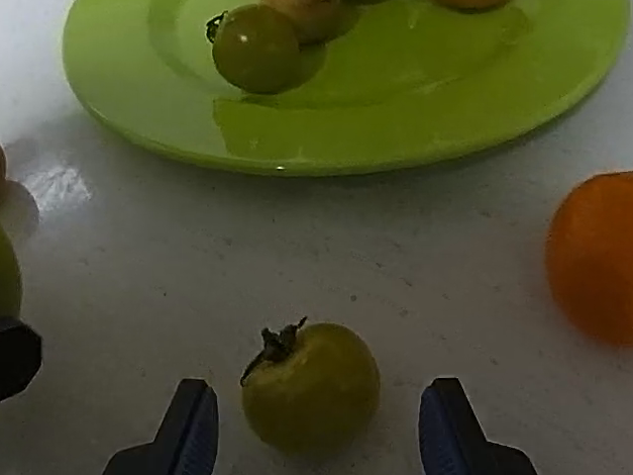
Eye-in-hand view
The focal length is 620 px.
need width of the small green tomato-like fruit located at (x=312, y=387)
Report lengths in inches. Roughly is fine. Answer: About 1 in.
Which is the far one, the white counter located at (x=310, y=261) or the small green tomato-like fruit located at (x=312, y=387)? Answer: The white counter.
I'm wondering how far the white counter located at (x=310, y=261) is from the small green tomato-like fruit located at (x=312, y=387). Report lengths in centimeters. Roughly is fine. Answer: About 5 cm.
